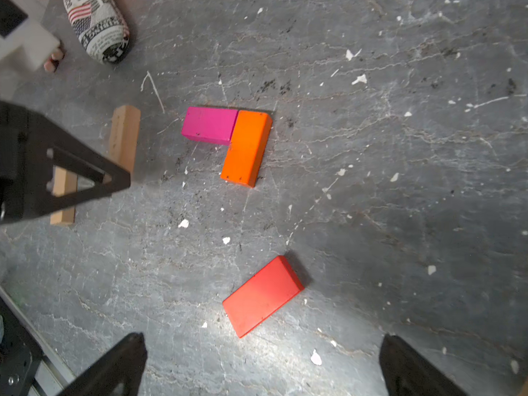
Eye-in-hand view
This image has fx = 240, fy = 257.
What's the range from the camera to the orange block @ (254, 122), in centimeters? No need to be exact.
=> 21cm
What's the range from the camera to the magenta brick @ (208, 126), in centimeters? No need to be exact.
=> 23cm
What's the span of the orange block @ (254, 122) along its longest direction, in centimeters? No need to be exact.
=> 6cm
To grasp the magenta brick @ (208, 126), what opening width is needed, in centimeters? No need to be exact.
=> 3cm
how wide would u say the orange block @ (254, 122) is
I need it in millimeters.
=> 31mm
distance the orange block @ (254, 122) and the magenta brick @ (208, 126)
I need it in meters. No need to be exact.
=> 0.05m
